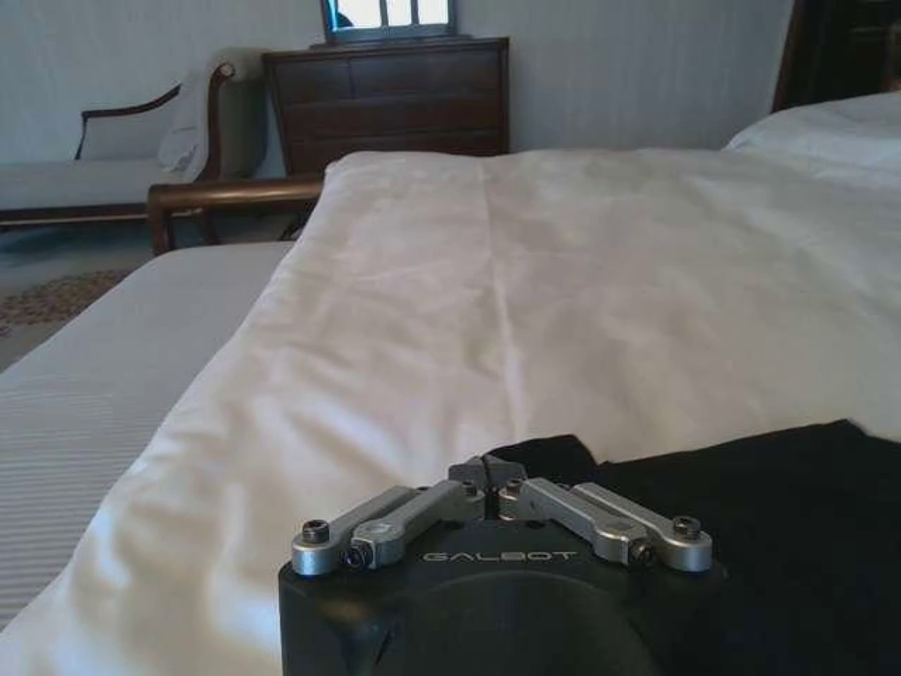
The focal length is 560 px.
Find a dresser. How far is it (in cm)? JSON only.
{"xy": [427, 95], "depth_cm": 266.1}
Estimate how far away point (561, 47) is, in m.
2.991
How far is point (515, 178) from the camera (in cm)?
107.2
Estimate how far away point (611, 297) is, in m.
0.581
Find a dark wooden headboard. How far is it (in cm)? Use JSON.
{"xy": [836, 45], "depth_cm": 279.9}
